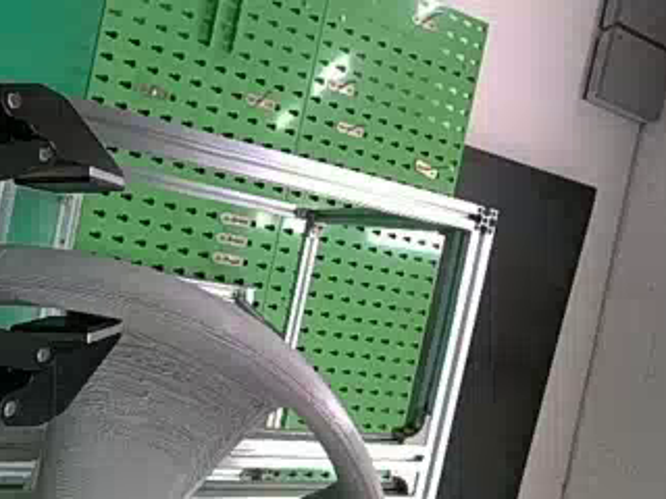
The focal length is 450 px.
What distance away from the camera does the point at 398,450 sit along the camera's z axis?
0.341 metres

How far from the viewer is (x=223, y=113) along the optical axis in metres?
1.076

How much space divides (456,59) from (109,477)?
4.554ft

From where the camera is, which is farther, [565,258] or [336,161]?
[565,258]

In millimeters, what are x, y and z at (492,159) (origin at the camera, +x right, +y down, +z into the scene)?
(506, -290, 1471)

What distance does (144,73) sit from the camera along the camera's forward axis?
1002 mm

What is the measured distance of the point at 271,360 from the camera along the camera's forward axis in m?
0.152

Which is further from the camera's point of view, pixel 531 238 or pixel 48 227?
pixel 531 238

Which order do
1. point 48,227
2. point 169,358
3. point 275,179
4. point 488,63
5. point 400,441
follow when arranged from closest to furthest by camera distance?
point 169,358
point 275,179
point 400,441
point 48,227
point 488,63

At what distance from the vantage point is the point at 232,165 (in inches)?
10.98

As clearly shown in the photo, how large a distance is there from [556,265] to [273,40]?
3.944 feet

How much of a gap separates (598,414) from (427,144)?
4.068 feet

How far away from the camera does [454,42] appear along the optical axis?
130.8 centimetres

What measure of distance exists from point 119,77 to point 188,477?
1.033m

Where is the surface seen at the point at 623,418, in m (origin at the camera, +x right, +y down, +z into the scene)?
(1.030, 0.605, 1.650)

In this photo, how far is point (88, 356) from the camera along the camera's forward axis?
5.07 inches

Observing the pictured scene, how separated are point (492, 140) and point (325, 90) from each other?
64.9 centimetres

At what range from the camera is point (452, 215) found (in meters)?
0.342

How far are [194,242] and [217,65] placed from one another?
429 millimetres

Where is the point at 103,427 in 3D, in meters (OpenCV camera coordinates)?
(-0.084, 0.065, 0.156)

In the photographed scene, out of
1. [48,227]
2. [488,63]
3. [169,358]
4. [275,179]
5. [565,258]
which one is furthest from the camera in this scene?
[565,258]

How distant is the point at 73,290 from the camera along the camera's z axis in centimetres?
12.4
